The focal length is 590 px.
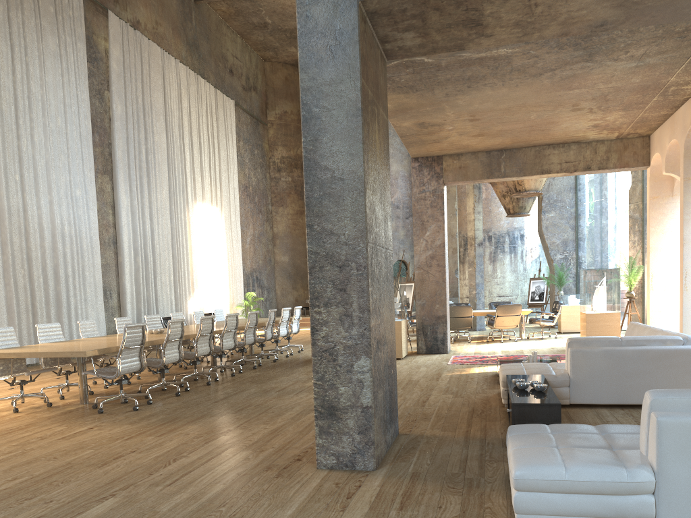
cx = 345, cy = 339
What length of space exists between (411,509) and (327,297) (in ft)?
5.21

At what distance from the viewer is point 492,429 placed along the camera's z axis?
5.38 metres

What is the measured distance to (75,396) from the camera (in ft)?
26.9

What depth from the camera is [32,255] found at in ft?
40.4

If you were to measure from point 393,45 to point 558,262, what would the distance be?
44.8 feet

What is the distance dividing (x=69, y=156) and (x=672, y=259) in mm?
12782

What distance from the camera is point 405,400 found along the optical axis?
692cm

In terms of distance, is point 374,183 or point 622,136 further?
point 622,136

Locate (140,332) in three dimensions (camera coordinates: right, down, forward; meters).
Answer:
(-2.49, -0.08, 7.18)

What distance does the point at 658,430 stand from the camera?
9.60 ft

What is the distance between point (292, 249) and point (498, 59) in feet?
68.1

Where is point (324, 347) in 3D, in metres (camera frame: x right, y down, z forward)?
(-0.15, 0.06, 4.29)

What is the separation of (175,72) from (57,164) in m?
6.85

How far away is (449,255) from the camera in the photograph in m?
18.4

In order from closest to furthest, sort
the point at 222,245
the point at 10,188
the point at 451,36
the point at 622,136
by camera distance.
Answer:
1. the point at 451,36
2. the point at 622,136
3. the point at 10,188
4. the point at 222,245

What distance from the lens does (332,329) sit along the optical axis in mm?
4260

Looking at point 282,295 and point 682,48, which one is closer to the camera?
point 682,48

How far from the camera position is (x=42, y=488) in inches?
164

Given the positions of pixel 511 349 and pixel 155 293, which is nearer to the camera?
pixel 511 349

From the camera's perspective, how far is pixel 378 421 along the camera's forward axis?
173 inches

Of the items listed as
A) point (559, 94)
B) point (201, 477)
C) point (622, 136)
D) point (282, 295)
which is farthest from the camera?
point (282, 295)

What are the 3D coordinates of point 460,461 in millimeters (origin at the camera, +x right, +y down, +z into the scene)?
(860, 911, 4431)

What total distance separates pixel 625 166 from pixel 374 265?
8.35m
